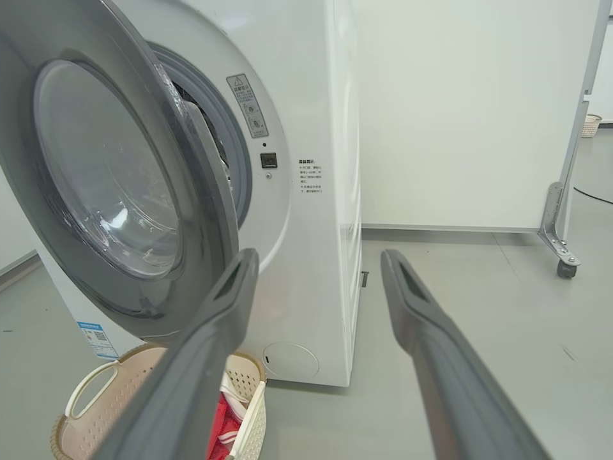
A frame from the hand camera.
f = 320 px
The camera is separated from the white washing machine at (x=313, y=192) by 0.401 m.
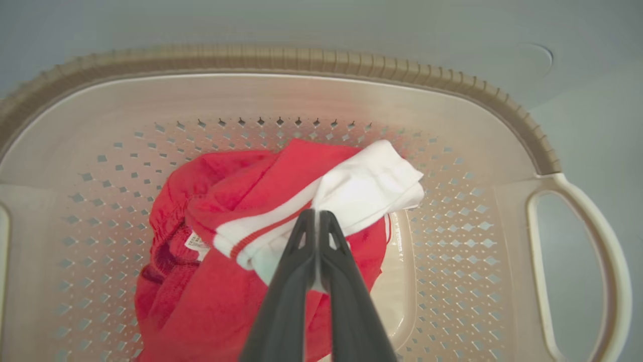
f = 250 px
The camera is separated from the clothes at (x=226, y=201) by 0.131 m.
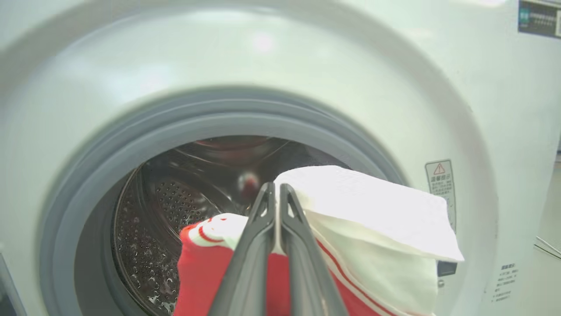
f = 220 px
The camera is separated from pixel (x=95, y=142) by 0.143 m.
